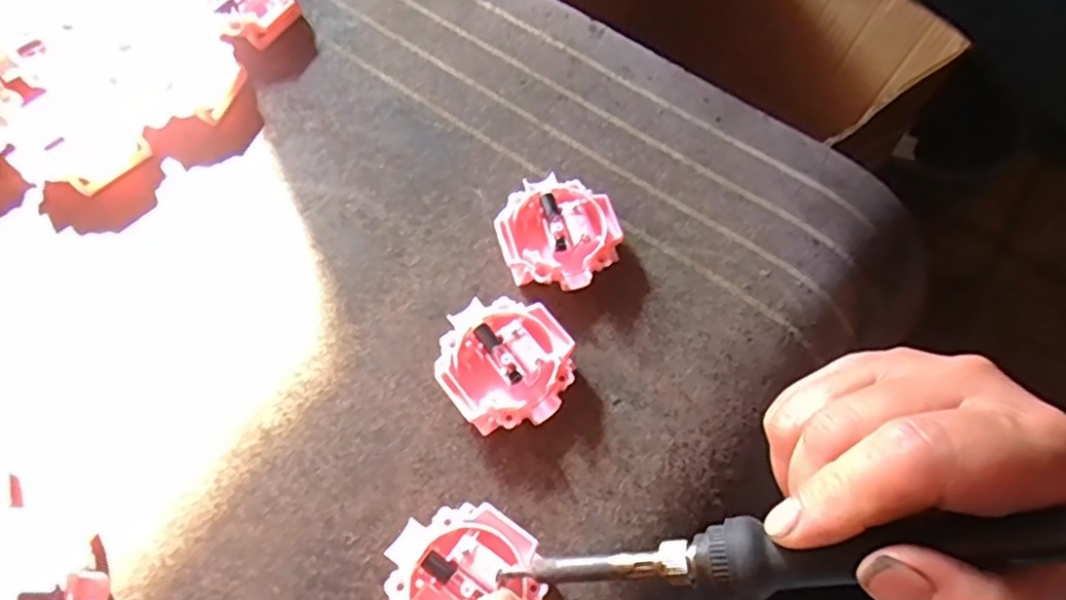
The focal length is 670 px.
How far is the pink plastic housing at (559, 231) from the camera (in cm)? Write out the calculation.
Endpoints: (495, 231), (623, 231)
Real span ≈ 5.7 cm
Span in the image = 623 − 495 = 128 px
Distance = focal length × real span / span in the image = 670 × 5.7 / 128 = 29.8 cm
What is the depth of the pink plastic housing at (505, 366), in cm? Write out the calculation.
Endpoints: (434, 368), (575, 368)
Real span ≈ 5.7 cm
Span in the image = 575 − 434 = 141 px
Distance = focal length × real span / span in the image = 670 × 5.7 / 141 = 27.1 cm
